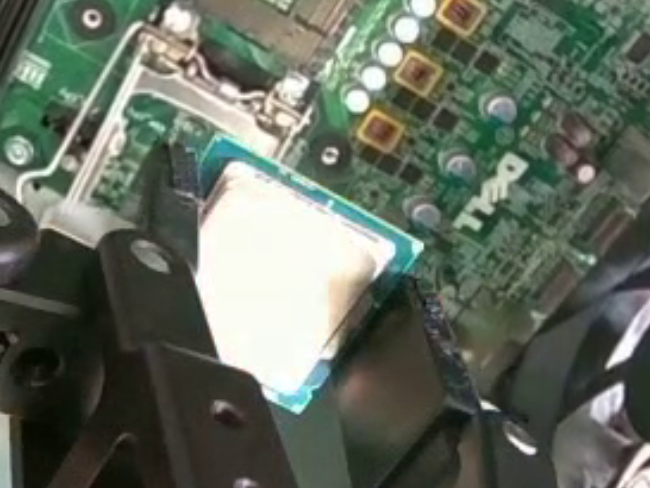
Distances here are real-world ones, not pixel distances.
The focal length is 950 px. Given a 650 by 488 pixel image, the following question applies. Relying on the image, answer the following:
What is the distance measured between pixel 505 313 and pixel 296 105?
94 mm

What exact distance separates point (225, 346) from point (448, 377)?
3.9 cm

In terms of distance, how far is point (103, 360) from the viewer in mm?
97

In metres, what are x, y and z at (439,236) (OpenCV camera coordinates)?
(0.033, -0.002, 0.286)

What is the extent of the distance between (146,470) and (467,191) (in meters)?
0.212

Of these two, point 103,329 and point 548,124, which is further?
point 548,124

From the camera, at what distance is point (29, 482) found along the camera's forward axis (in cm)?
10.1

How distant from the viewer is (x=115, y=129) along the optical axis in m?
0.258

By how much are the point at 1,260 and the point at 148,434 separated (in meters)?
0.029

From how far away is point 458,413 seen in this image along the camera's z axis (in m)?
0.127

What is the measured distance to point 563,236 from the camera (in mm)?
290

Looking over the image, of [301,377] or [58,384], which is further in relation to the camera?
[301,377]

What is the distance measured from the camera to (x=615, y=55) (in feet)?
0.880

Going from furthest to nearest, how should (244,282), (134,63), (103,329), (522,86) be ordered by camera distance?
(522,86), (134,63), (244,282), (103,329)

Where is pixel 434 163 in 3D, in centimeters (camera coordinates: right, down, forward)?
(3.0, -2.3, 27.6)

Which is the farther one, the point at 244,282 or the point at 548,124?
the point at 548,124

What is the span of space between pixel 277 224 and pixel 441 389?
3.7 centimetres

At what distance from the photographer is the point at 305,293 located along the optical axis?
0.152 metres

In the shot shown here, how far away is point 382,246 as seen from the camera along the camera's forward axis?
5.96 inches

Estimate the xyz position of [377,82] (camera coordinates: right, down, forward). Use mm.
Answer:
(13, -42, 256)

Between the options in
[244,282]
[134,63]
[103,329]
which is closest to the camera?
[103,329]

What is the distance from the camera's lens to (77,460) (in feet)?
0.307

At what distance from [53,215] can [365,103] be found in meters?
0.091
